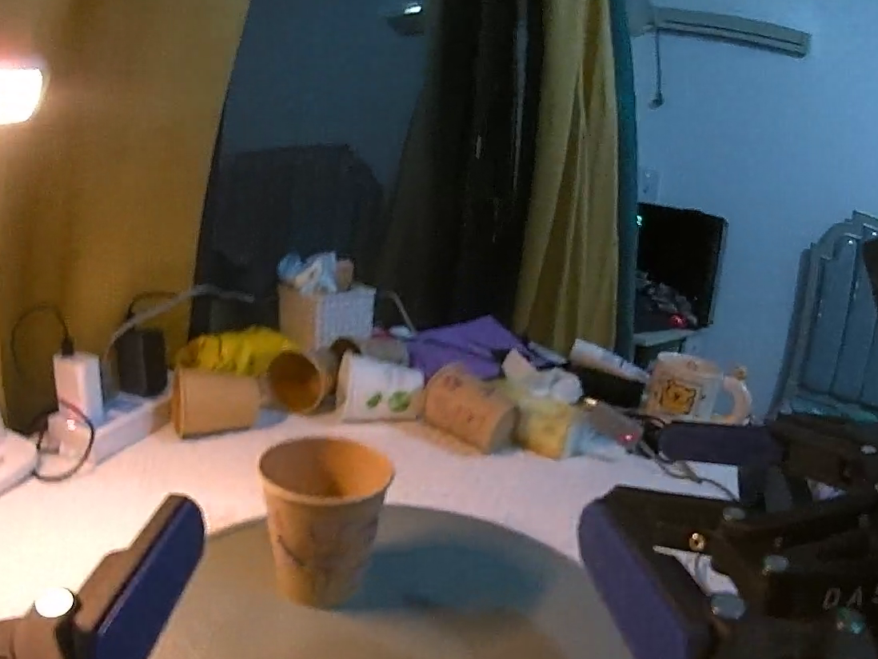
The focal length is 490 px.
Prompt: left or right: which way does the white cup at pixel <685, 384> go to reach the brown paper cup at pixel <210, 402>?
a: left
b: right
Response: a

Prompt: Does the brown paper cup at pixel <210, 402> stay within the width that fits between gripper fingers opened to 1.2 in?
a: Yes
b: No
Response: b

